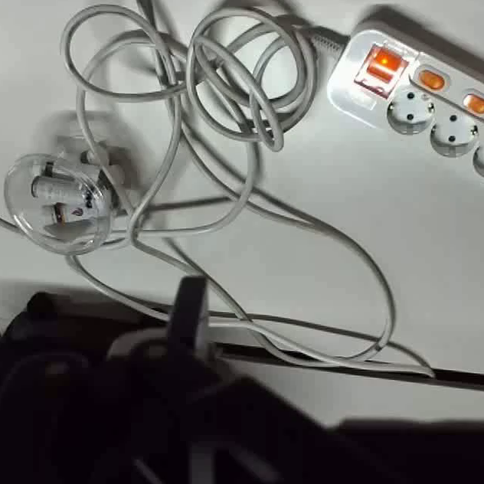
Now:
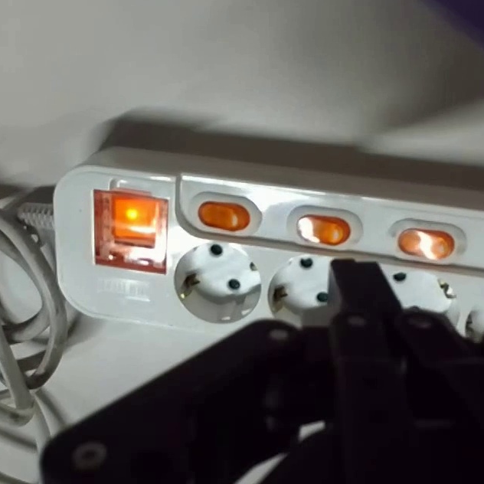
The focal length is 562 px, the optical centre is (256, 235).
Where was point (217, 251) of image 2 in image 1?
[410, 96]
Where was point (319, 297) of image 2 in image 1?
[450, 138]
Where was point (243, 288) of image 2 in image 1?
[414, 120]
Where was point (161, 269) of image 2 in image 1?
[386, 96]
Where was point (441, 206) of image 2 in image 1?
out of view
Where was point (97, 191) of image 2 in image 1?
[374, 45]
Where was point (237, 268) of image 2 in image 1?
[417, 109]
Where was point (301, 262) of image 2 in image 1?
[451, 117]
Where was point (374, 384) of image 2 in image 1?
on the gripper
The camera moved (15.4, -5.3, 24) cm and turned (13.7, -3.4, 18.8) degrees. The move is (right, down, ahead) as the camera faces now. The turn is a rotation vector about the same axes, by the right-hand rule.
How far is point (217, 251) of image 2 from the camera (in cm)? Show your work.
In image 1: (410, 96)
Lens distortion: small
Corrected for the turn = (410, 96) rotated by (-13.7, 3.4, -18.8) degrees = (409, 184)
Disparity in x = 409 - 217 = 192 px
Pixels from centre = 409 - 256 = 153 px
Depth = (focal length * move right - pixels from centre * move ahead) / disparity = (562 * 15.4 - 153 * 24) / 192 = (8654.8 - 3672) / 192 = 4982.8 / 192 = 26.0 cm
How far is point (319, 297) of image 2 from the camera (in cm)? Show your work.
In image 1: (450, 138)
Lens distortion: small
Corrected for the turn = (450, 138) rotated by (-13.7, 3.4, -18.8) degrees = (462, 208)
Disparity in x = 462 - 319 = 143 px
Pixels from centre = 462 - 256 = 206 px
Depth = (focal length * move right - pixels from centre * move ahead) / disparity = (562 * 15.4 - 206 * 24) / 143 = (8654.8 - 4944) / 143 = 3710.8 / 143 = 25.9 cm
